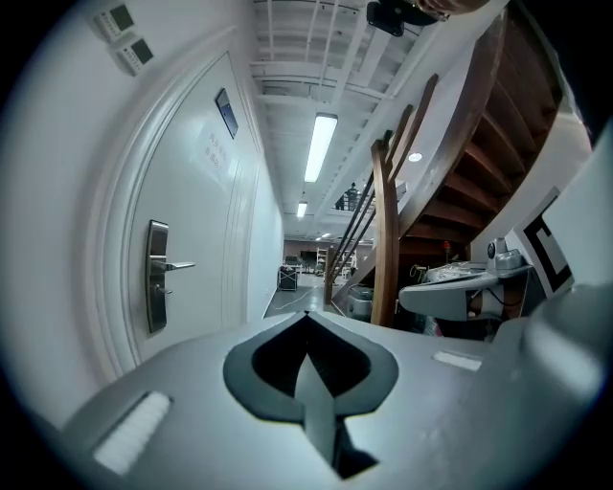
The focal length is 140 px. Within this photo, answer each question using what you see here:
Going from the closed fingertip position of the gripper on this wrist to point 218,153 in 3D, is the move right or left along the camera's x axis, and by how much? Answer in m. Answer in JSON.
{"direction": "left", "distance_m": 0.420}

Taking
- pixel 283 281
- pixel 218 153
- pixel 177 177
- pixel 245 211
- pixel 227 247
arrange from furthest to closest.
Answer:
pixel 283 281 → pixel 245 211 → pixel 227 247 → pixel 218 153 → pixel 177 177

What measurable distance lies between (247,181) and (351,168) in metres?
1.405

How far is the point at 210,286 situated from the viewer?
2.007 ft

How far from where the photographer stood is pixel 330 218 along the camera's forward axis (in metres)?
3.506

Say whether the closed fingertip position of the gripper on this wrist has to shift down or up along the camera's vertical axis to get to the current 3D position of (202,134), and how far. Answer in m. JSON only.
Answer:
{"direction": "up", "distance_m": 0.473}

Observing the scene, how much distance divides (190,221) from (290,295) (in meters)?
3.186

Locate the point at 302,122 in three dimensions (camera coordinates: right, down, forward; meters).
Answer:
(-0.038, -1.277, 1.298)

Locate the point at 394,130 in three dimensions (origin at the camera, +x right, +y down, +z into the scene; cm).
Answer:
(83.4, -105.3, 104.2)

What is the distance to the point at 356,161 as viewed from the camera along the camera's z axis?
160.3 cm

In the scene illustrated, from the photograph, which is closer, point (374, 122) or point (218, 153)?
point (218, 153)

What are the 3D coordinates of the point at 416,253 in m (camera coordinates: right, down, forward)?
(1.019, 0.105, 1.149)

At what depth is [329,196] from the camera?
9.199ft

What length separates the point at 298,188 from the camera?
2.824 metres

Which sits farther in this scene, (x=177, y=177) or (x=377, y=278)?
(x=377, y=278)

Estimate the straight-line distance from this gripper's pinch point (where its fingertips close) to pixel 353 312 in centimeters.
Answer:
163.4

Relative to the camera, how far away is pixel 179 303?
15.55 inches

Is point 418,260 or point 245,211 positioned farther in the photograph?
point 418,260

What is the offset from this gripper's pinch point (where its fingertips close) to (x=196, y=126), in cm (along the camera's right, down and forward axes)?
(-40.6, -47.5, 25.9)

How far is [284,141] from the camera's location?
1.579 m

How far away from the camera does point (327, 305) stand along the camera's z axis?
2805 mm

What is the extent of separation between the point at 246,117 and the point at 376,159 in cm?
119.4

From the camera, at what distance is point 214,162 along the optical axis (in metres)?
0.544

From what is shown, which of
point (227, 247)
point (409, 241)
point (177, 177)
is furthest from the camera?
point (409, 241)

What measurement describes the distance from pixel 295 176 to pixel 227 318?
2325 mm

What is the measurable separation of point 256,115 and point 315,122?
492 mm

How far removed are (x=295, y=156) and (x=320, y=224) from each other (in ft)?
6.632
